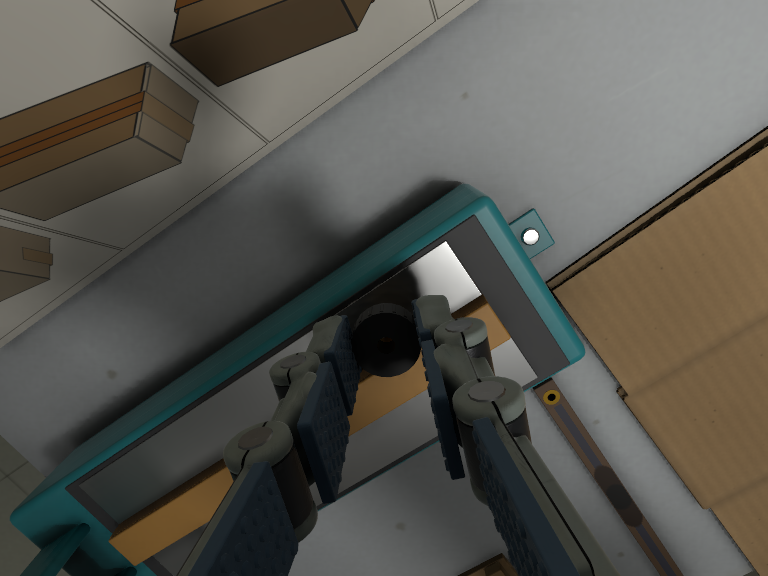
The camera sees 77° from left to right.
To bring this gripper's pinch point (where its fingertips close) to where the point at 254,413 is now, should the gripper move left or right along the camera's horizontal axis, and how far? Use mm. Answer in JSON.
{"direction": "left", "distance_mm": 62}

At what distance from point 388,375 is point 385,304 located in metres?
0.027

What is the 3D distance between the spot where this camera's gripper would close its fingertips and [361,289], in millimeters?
52

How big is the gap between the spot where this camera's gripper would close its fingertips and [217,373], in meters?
0.105

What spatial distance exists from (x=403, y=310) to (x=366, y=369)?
0.026 metres

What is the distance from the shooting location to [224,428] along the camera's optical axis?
233mm

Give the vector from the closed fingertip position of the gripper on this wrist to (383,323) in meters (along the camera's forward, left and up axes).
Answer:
(0.009, 0.001, 0.012)

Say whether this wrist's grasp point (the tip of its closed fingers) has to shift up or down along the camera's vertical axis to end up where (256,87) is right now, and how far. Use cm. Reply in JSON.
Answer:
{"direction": "up", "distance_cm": 11.2}

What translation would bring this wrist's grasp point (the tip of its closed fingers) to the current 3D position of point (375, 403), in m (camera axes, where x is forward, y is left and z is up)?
(0.047, 0.004, -0.027)

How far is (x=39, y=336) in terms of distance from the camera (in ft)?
0.964

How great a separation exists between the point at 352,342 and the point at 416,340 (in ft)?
0.078

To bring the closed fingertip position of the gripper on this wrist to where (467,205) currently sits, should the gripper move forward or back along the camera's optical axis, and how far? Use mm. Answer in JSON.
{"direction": "forward", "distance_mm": 39}

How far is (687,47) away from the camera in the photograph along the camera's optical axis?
0.796 feet

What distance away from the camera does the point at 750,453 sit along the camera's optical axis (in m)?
0.303

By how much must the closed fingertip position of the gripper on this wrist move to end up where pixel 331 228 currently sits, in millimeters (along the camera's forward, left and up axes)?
(103, 30, 58)

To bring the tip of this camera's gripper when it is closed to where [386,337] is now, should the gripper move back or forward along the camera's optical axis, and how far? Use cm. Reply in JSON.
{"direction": "forward", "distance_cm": 2.8}

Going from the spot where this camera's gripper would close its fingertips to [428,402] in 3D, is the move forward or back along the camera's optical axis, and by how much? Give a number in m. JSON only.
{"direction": "forward", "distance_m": 0.059}

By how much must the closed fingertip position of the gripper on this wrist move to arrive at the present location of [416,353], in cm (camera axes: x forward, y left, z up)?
(1.2, -1.2, 0.0)

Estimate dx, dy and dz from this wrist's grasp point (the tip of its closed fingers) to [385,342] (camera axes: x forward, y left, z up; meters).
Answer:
(0.023, 0.000, 0.003)

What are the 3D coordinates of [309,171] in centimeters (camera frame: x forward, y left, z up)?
(26.3, 4.0, 6.3)
